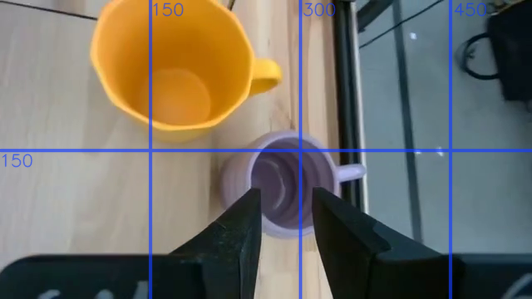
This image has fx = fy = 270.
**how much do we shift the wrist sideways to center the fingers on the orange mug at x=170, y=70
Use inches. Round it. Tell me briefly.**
Looks like 4 inches left.

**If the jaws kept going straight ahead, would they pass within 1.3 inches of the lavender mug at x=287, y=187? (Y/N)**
N

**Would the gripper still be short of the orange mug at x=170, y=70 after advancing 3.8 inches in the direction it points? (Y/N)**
Y

